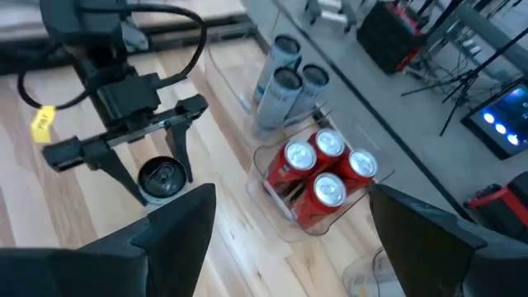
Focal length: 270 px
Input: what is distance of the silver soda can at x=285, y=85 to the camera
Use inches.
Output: Somewhere near 17.8 in.
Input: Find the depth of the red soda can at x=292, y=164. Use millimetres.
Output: It's 414 mm away.
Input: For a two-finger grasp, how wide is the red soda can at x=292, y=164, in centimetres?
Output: 5.8 cm wide.
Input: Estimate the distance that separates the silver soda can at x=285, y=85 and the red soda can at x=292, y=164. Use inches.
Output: 5.4 in
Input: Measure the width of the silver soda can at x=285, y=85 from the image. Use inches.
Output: 2.1 in
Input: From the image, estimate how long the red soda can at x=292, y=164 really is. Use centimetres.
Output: Best guess, 9.7 cm.
